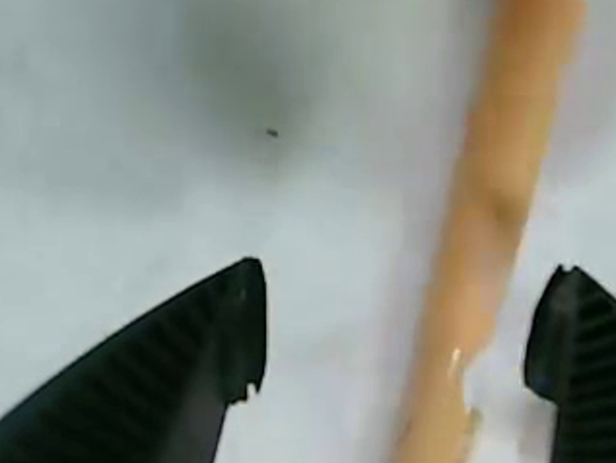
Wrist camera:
Looking at this photo, what's the depth of the spot at column 168, row 72, in m? Leave out the unit.
Answer: 0.148
Compared with the spot at column 53, row 242, is the spot at column 372, row 312 closer to the camera?
Answer: no
Tell me: the spot at column 323, row 325 or the spot at column 379, row 35, which is nearer the camera?
Answer: spot at column 379, row 35
Tell me the distance between the camera and the spot at column 146, row 82. Give it in m. Leave out the unit.
Answer: 0.148
How far is the orange pen at column 490, row 218 from where the picture was taken, in m? Leave out the unit.
Answer: 0.168
If I'm looking through this camera, how far away is the spot at column 88, row 288, in m? Leave out the unit.
Answer: 0.170
What's the length of the vector from the orange pen at column 490, row 218 to the spot at column 372, row 312, in m? Leave out the unit.
Answer: 0.035
